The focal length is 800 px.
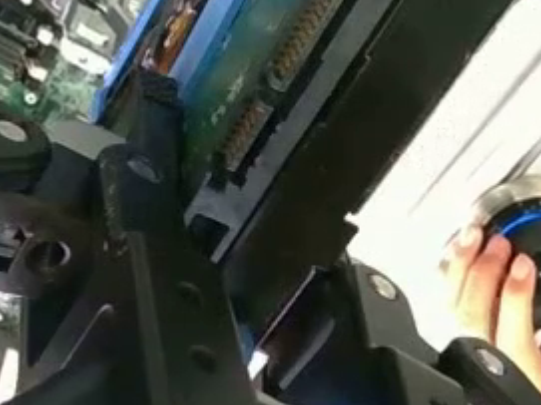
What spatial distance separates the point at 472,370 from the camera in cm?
12.0

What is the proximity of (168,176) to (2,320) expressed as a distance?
42.5 centimetres

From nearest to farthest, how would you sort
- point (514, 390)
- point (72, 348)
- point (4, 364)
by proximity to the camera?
point (72, 348)
point (514, 390)
point (4, 364)

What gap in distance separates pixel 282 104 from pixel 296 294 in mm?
33

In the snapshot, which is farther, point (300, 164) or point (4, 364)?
point (4, 364)

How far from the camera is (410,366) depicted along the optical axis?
0.332 feet

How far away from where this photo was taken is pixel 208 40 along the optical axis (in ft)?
0.474

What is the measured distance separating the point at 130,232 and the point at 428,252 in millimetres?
444

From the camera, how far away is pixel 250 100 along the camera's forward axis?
119mm

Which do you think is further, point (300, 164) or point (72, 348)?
point (300, 164)

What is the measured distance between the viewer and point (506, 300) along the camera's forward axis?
0.470 metres

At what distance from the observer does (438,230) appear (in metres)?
0.518

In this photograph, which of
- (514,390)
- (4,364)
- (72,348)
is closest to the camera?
(72,348)

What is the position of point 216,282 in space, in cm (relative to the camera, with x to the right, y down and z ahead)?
(-0.6, 0.9, 9.4)

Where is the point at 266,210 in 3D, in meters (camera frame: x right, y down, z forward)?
(-0.001, 0.001, 0.122)

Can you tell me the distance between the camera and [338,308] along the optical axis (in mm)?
123

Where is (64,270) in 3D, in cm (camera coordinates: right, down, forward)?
(-2.9, 0.9, 10.8)

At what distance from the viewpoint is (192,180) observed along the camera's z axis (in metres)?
0.125

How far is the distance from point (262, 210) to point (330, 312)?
2.0 centimetres

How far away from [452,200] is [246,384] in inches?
17.40

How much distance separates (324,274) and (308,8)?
0.042 metres

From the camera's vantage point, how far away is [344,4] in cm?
10.9
